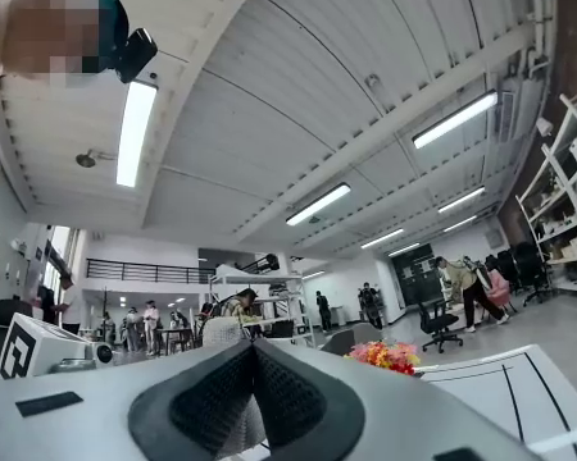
Query: From the camera, how far is the flowers at [385, 357]? Answer in metres.
Result: 0.34m
Query: How much farther from the viewer is the surface at [253, 69] than the surface at [128, 112]? Answer in metres.
Result: 0.37m
Query: The surface at [334, 197] or the surface at [145, 158]: which one is farther away from the camera?
Result: The surface at [334, 197]
Query: Depth reading at the surface at [399, 329]? Answer in metres.
Result: 4.36m
Query: I'm trying to tell which is farther from the camera, the surface at [307, 145] or the surface at [89, 133].
Result: The surface at [307, 145]
Query: What's the as-the-crow-flies distance from the surface at [128, 112] to the flowers at [385, 357]? Answer in metres.
Result: 1.95m
Query: If I drew a straight line from the surface at [253, 69] to the surface at [334, 197], how long would it be? Answer in metres.
Result: 1.97m
